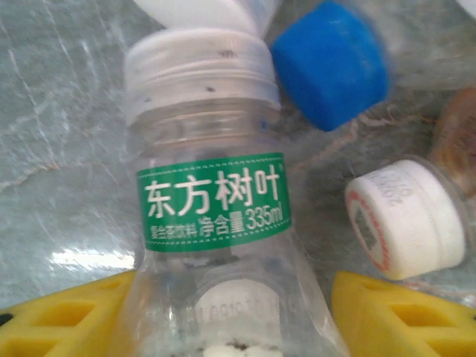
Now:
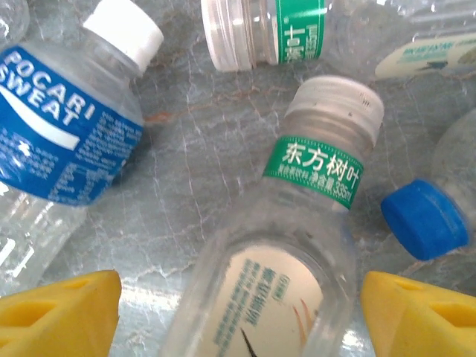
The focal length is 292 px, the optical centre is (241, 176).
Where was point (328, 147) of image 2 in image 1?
moved
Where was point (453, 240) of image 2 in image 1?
[368, 90]
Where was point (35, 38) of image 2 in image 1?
out of view
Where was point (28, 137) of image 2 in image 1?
out of view
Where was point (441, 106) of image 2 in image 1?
out of view
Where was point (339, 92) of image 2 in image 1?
moved
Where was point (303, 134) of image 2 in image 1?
moved
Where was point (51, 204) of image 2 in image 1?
out of view
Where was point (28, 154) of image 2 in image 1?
out of view
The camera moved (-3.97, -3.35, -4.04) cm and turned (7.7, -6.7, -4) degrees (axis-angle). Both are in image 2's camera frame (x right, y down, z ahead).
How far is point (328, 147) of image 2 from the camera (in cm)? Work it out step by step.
Same point in image 1: it moved, so can't triangulate
Depth ≈ 10.7 cm
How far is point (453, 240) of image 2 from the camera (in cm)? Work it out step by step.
Same point in image 1: (368, 90)
Lens distortion: small
Without the rotation = (368, 90) rotated by (-7.7, 6.7, 4) degrees = (411, 138)
Disparity in y = 138 - 240 = -102 px
Pixels from centre = 138 - 176 = -38 px
Depth = (focal length · move down - pixels from centre · move ahead) / disparity = (292 · (-3.35) - (-38) · (-4.04)) / (-102) = (-978.2 - 153.52) / (-102) = -1131.72 / (-102) = 11.1 cm
